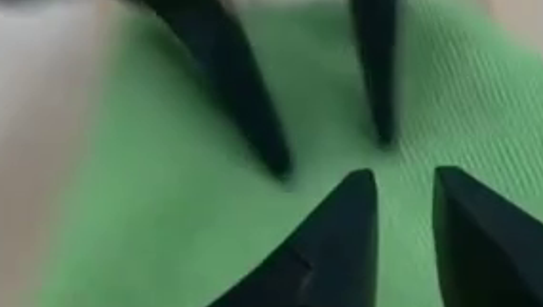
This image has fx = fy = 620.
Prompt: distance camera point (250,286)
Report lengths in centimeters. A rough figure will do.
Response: 7

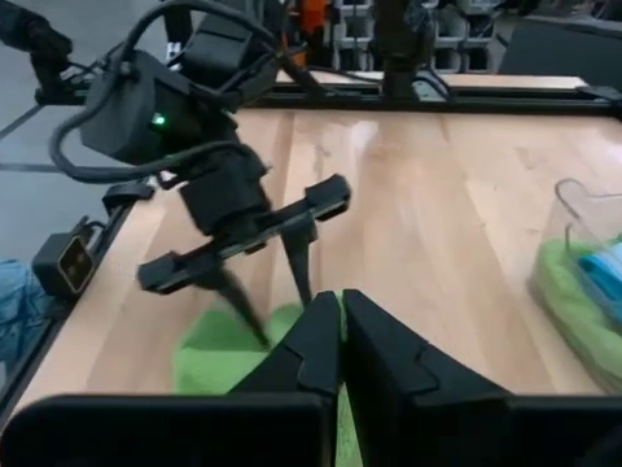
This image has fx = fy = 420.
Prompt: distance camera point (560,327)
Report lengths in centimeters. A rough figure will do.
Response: 38

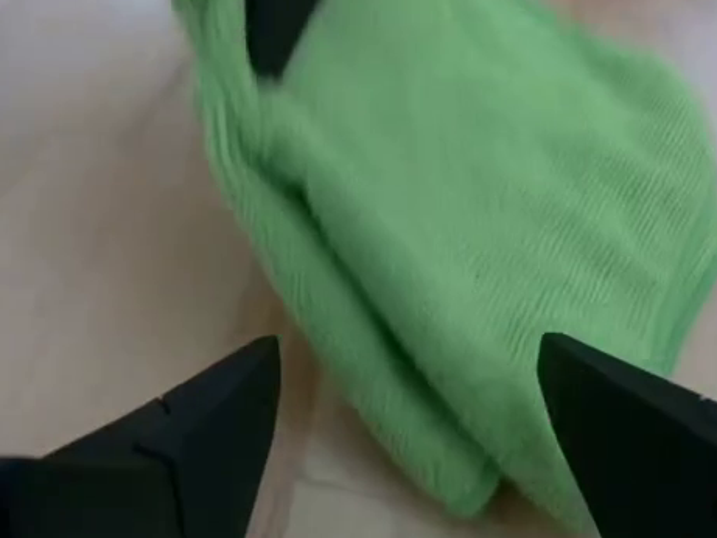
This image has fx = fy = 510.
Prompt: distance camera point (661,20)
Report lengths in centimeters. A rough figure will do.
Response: 32

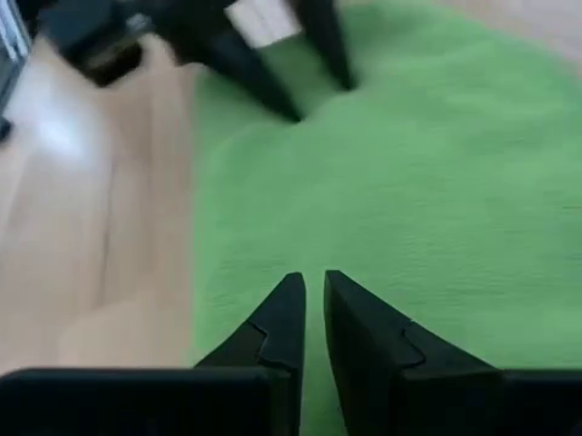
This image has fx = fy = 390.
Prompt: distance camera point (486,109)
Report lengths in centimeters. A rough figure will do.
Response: 18

